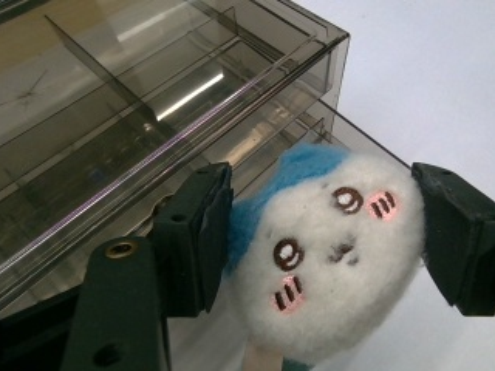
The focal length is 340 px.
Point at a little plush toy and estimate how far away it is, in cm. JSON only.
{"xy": [327, 235], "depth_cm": 7.5}
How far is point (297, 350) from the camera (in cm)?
7.2
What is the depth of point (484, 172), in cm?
23.8
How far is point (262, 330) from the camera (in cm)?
7.3
